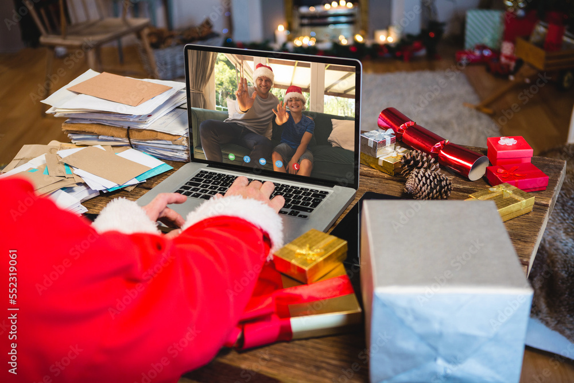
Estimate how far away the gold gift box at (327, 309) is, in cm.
63.9
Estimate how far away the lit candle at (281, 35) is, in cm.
414.8
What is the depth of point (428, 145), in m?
1.057
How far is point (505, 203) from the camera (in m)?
0.862
